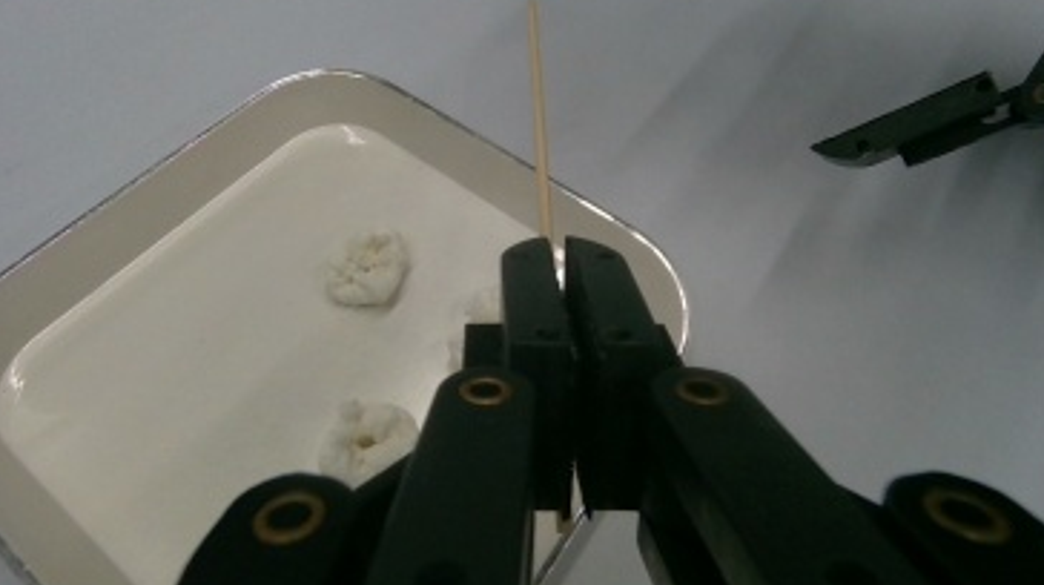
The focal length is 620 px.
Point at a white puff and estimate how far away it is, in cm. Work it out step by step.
Location: (368, 268)
Edge pixels: (331, 268), (408, 268)
Size in the image = 408 − 331 = 77 px
Physical size ≈ 2.2 cm
Depth = focal length × physical size / size in the image = 620 × 2.2 / 77 = 17.7 cm
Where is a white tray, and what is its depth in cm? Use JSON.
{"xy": [133, 382], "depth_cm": 16.2}
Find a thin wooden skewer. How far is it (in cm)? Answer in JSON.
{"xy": [532, 4], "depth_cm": 25.4}
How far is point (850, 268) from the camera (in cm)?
19.5
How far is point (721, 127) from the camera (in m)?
0.225
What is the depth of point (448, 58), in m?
0.238
